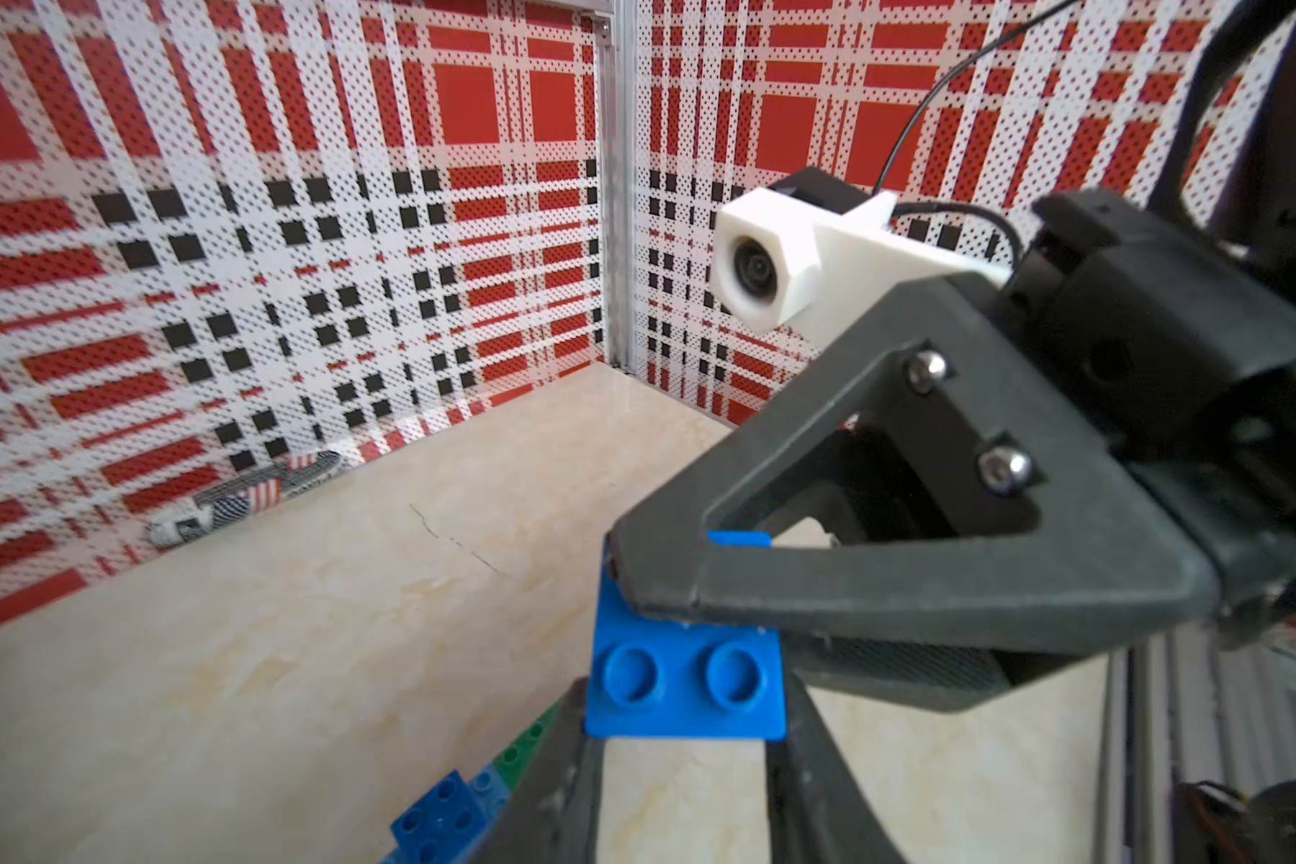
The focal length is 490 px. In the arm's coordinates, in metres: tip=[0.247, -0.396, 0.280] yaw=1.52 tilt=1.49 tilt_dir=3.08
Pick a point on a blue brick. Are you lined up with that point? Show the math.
Blue brick: pixel (685, 688)
Going straight down, the gripper lands at: (681, 701)
Offset right in the picture ≈ -0.001 m
Offset up in the picture ≈ -0.007 m (measured parallel to the ground, though from here the point appears above the landing spot)
Picture right, in the arm's axes = (cos(yaw), sin(yaw)) = (cos(1.52), sin(1.52)) = (0.051, 0.999)
Picture up, in the arm's axes = (-sin(yaw), cos(yaw)) = (-0.999, 0.051)
Move = offset right × picture right + offset up × picture up = -0.001 × (0.051, 0.999) + (-0.007) × (-0.999, 0.051) = (0.007, -0.001) m
New position = tip + move = (0.247, -0.396) + (0.007, -0.001) = (0.254, -0.397) m
Distance to move = √(0.007² + (-0.001)²) = 0.007 m
Lined up (within 0.02 m)? 0.007 < 0.02, so yes
